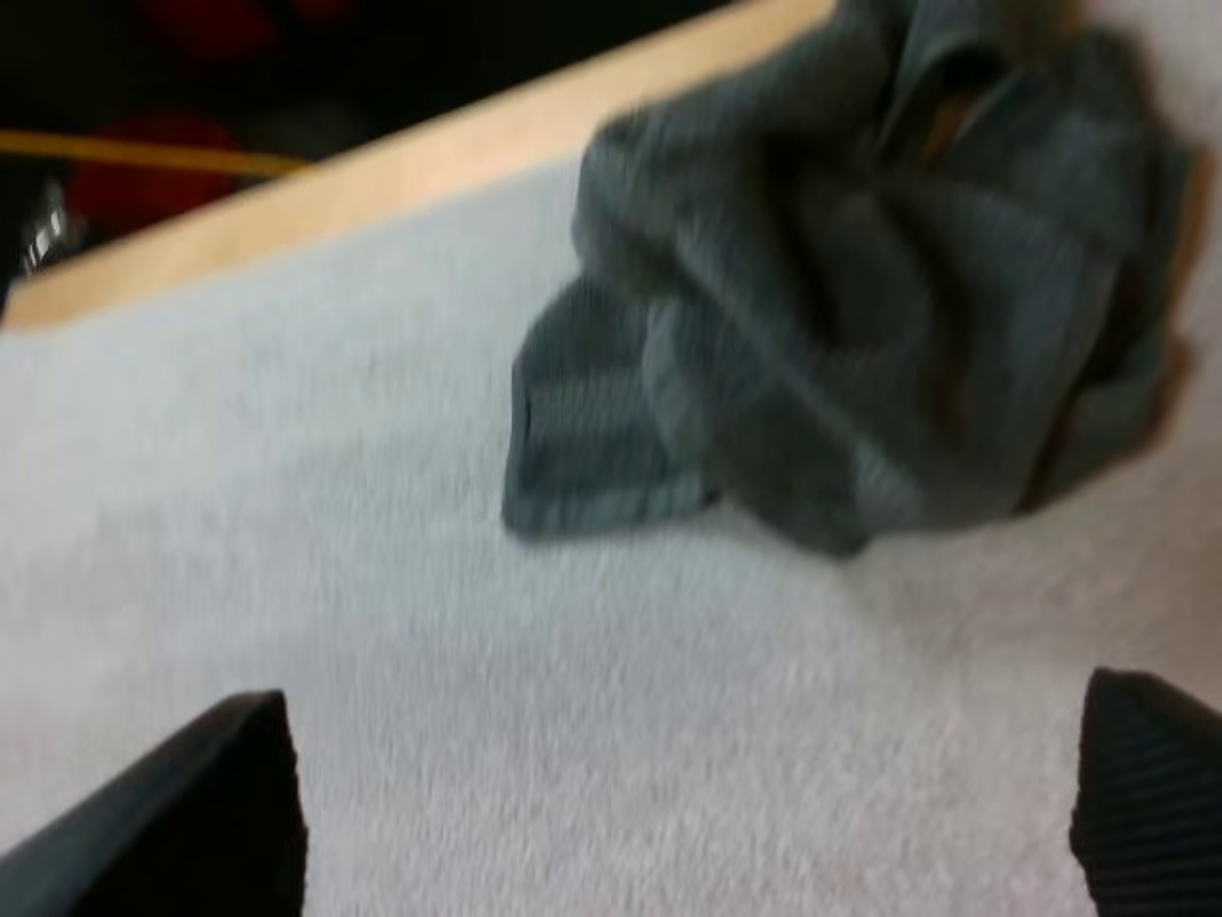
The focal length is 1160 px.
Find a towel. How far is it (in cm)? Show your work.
Position in the image: (879, 287)
Edges: (579, 258), (1168, 291)
Apparent size = √((1168 - 579)² + (291 - 258)²) = 590 px
Actual size ≈ 20.8 cm
Depth = focal length × actual size / apparent size = 1160 × 20.8 / 590 = 40.9 cm
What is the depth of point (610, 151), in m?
0.40
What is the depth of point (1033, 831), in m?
0.35
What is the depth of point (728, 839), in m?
0.40
